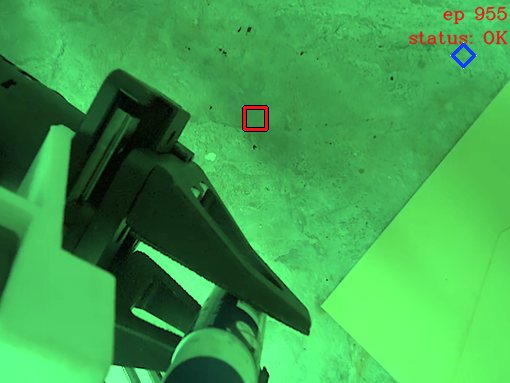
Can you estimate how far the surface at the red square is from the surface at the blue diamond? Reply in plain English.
roughly 6.0 inches

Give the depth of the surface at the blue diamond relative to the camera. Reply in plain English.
Close to 12.3 inches.

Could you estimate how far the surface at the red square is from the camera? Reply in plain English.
It's about 13.5 inches away.

